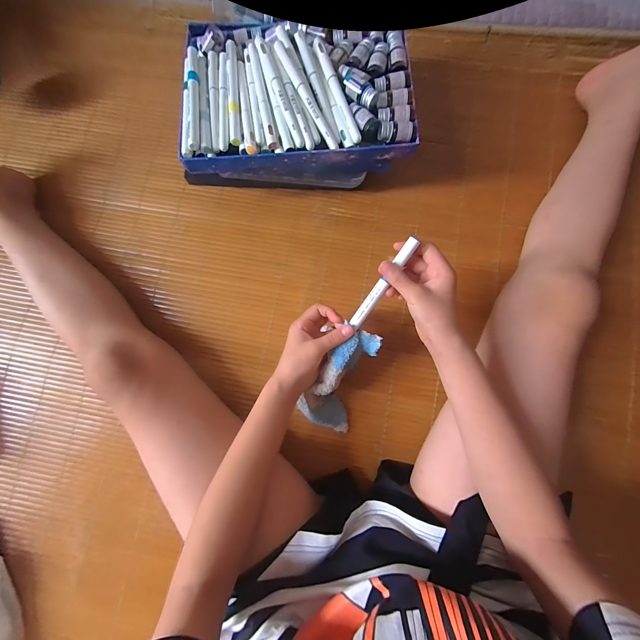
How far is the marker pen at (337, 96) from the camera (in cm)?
32.3
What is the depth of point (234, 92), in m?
0.327
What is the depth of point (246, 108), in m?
0.323
